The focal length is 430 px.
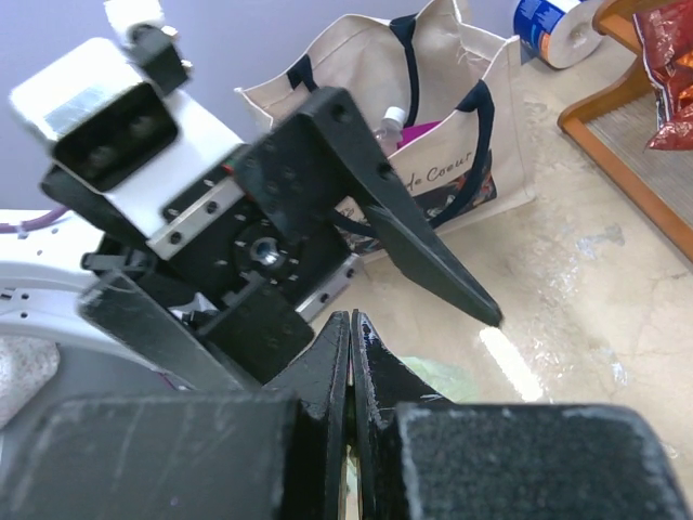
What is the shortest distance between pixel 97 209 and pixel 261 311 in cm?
8.4

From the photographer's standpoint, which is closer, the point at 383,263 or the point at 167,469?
the point at 167,469

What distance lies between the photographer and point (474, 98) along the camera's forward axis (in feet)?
1.250

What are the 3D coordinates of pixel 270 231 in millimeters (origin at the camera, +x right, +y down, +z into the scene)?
(-42, -17, 210)

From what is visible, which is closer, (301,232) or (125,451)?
(125,451)

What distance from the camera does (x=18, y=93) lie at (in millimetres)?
133

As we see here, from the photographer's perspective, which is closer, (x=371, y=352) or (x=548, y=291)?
(x=371, y=352)

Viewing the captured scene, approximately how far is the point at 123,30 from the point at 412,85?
18.40 inches

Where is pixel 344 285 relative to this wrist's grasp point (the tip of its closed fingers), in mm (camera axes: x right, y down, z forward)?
(-4, -7, 91)

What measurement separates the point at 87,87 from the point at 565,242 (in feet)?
1.780

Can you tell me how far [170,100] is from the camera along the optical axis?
6.76 inches

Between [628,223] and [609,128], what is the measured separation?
0.164 meters

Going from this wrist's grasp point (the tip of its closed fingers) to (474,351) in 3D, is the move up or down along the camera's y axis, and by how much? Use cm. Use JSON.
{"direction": "down", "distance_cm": 8.5}

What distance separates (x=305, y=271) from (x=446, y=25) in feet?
1.339

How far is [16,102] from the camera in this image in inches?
5.20

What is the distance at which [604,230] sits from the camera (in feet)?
1.746

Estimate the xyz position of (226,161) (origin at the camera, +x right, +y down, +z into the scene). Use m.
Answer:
(-0.055, -0.045, 0.183)

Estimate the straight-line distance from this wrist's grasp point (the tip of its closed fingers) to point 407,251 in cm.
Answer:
5.8

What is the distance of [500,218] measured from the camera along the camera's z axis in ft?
1.952

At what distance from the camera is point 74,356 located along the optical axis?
763 millimetres

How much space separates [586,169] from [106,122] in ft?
1.985

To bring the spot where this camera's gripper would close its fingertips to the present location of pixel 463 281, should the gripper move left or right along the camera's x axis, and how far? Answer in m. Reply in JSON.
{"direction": "right", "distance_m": 0.047}

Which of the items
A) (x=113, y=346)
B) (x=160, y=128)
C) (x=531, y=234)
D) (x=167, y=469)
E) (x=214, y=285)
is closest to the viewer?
(x=167, y=469)

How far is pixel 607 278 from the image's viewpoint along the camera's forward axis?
0.503 meters

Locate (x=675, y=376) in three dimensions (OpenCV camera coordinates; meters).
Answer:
(0.328, 0.112, 0.431)

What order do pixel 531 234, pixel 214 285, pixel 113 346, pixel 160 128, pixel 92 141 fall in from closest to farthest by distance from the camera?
pixel 92 141 → pixel 160 128 → pixel 214 285 → pixel 113 346 → pixel 531 234

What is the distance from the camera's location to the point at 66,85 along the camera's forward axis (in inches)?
5.34
